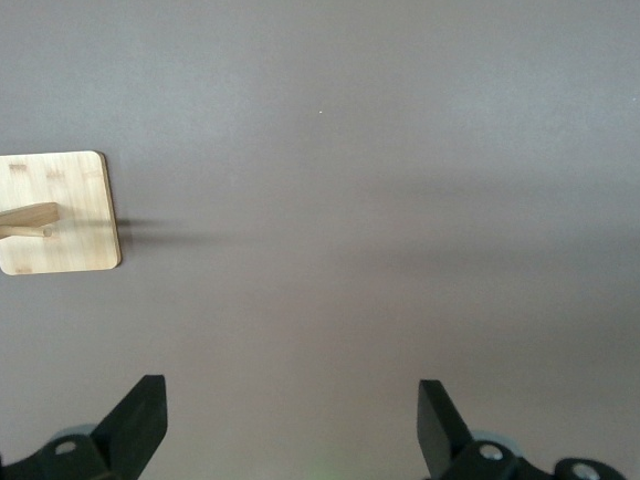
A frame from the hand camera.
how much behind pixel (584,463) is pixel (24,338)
50.5 cm.
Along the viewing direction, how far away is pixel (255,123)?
56.1 cm.
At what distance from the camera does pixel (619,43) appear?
56.0 cm.
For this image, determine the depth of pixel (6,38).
52.5 cm.
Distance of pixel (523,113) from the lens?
57.4 cm.
